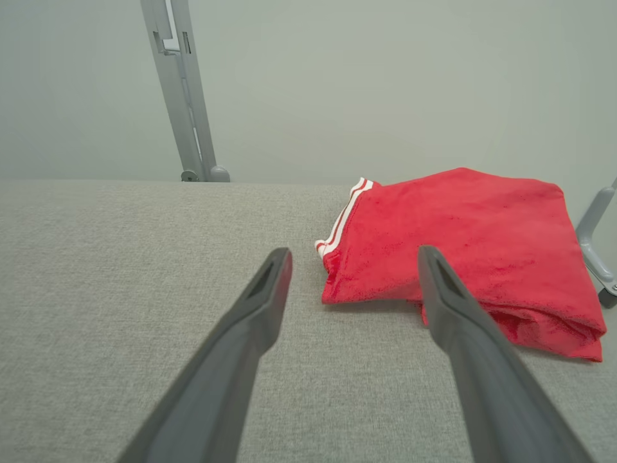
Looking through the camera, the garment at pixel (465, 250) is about 227 millimeters away.
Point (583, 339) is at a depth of 209 millimeters.
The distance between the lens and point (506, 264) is 217 millimeters.
